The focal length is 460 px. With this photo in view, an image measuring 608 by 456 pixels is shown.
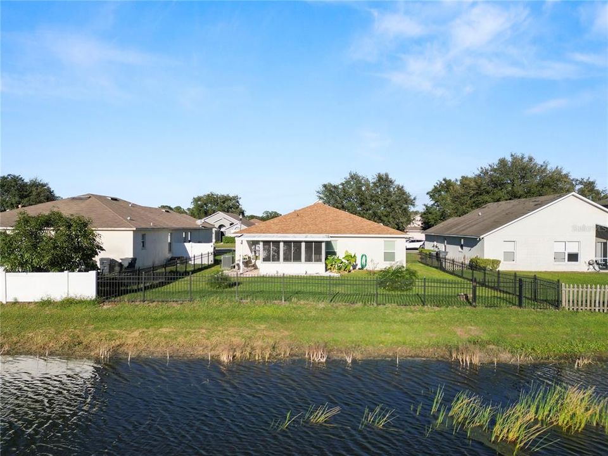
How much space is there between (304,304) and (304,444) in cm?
984

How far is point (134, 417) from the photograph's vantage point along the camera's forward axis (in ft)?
34.9

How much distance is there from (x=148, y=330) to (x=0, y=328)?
18.2ft

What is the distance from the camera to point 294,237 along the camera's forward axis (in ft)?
103

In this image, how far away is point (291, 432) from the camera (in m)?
9.93

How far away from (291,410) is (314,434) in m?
1.30

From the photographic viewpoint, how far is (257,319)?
699 inches

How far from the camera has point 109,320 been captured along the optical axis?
17.7 m

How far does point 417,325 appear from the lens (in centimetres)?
1706

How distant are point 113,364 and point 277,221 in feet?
70.0

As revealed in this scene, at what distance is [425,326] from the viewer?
1702cm

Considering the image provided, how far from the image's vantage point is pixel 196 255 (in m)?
40.7

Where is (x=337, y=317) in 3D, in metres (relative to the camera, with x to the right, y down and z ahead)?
(1.29, 3.47, 17.88)

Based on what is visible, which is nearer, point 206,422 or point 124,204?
point 206,422

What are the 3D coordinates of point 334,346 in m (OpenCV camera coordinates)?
(1.03, 4.03, 15.73)

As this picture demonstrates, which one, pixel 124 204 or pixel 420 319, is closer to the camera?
pixel 420 319

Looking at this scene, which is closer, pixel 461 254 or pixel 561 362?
pixel 561 362

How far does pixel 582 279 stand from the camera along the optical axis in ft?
97.6

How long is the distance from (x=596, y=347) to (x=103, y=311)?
1815 centimetres

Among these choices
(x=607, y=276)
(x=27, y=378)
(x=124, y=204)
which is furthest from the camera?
(x=124, y=204)

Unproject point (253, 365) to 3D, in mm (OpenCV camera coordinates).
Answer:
(-1574, 4288, 14430)

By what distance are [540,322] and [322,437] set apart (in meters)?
11.5

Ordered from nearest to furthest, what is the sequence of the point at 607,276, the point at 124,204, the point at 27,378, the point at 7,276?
the point at 27,378, the point at 7,276, the point at 607,276, the point at 124,204
